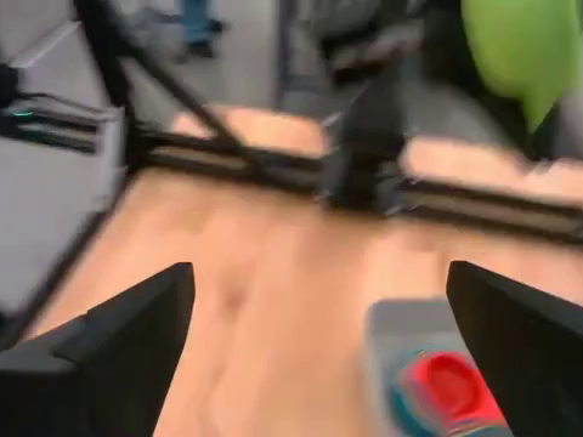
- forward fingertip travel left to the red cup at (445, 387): 21cm.
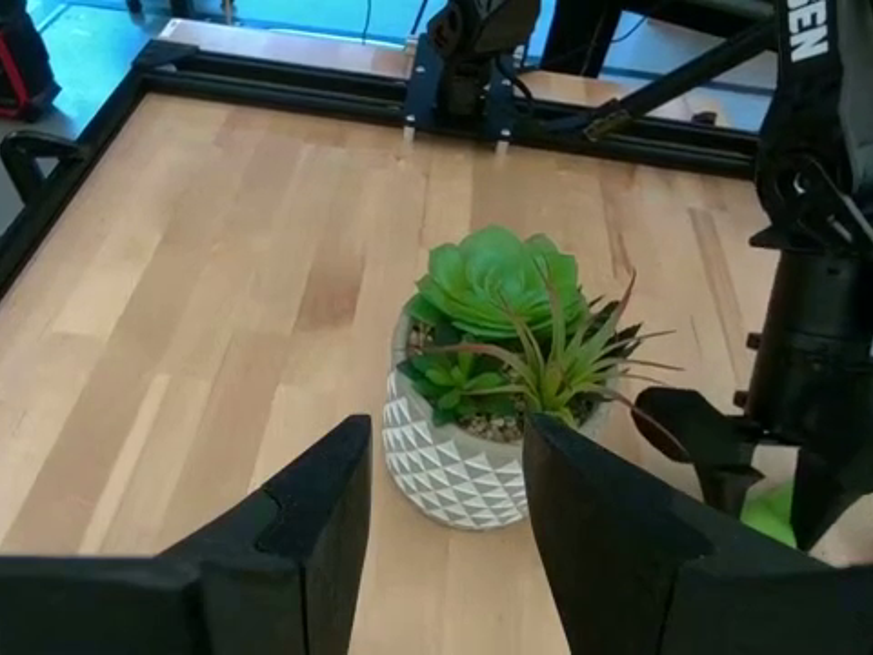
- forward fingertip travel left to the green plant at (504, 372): 18cm.
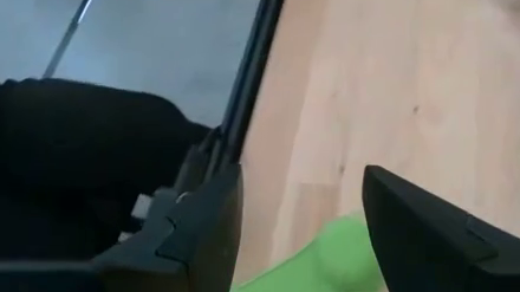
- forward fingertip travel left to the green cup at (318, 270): 12cm.
